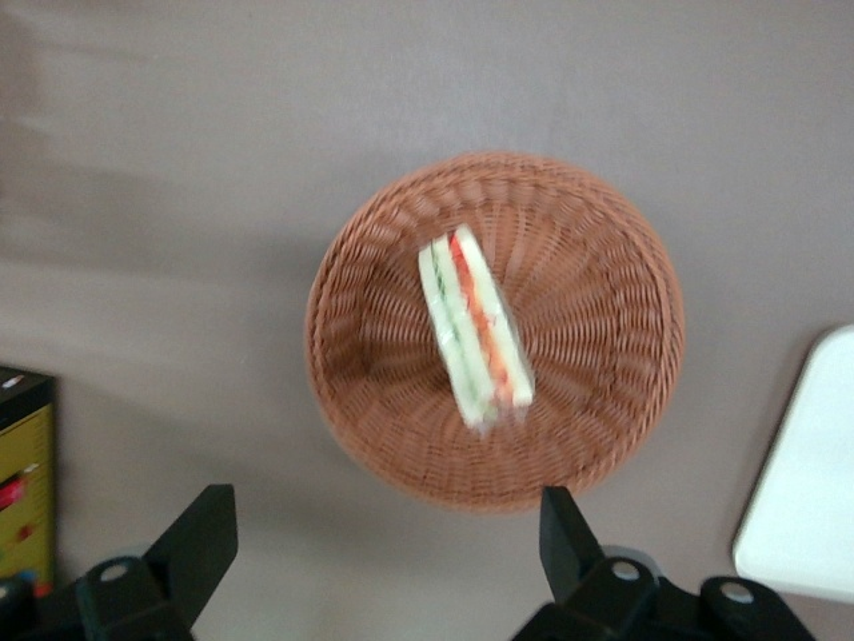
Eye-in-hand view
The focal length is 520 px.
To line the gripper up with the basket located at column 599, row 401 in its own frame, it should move 6 inches to the right and 2 inches down.
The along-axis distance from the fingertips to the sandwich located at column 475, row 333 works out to 8 inches.
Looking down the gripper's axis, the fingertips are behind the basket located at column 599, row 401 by 11 inches.
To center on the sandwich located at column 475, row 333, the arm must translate right.
